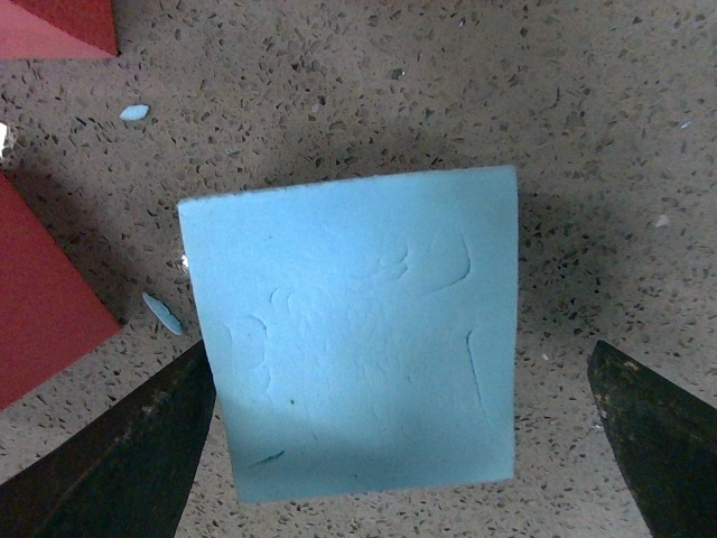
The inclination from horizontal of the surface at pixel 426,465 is 1°.
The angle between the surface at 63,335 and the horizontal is 88°.
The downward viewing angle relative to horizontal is 80°.
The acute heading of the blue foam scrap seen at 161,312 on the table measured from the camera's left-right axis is 50°.
